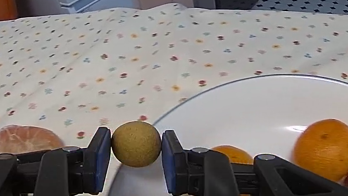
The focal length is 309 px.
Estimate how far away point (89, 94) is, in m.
0.310
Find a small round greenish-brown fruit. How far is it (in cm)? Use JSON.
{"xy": [136, 144], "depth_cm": 13.5}
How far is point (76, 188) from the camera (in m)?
0.095
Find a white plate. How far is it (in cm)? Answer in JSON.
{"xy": [274, 103], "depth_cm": 20.4}
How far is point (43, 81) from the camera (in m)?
0.344
